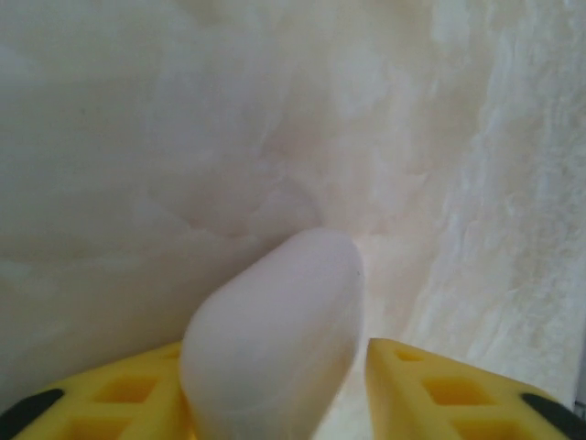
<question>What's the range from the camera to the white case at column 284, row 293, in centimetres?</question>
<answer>7.1 cm.</answer>
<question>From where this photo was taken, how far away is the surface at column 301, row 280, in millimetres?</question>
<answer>76 mm.</answer>
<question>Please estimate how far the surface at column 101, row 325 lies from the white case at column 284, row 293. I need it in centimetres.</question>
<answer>3.9 cm.</answer>
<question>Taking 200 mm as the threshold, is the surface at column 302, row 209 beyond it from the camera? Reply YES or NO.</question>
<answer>NO.</answer>
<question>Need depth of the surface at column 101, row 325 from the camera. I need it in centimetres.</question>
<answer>7.5 cm.</answer>
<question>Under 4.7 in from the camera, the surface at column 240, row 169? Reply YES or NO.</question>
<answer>YES.</answer>
